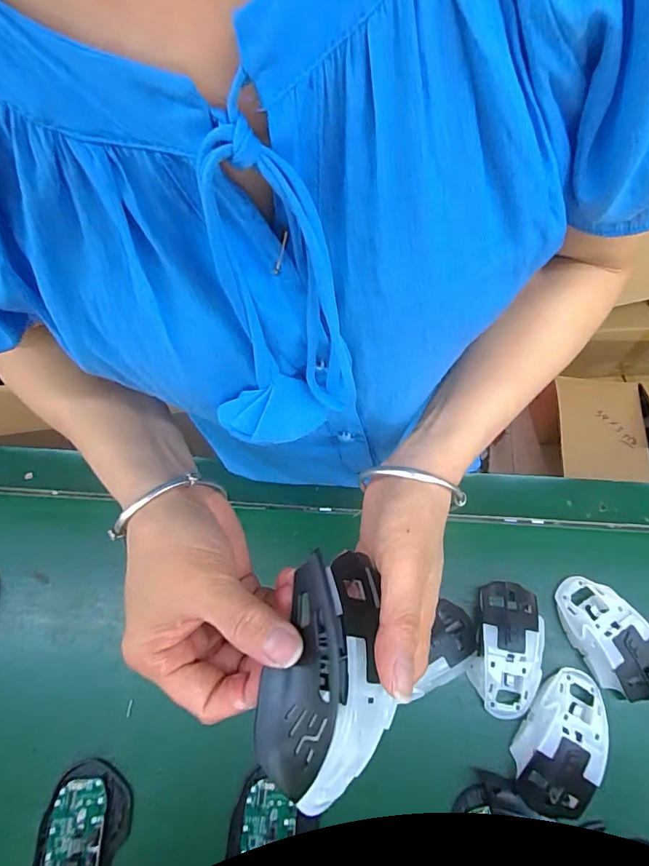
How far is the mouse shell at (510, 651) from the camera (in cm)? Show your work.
Endpoints: (516, 583), (498, 719)
Physical size ≈ 13.0 cm
Size in pixels = √((516 − 498)² + (719 − 583)²) = 137 px
Focal length ≈ 450 px
Depth = focal length × physical size ÷ size in pixels = 450 × 13.0 ÷ 137 = 42.7 cm
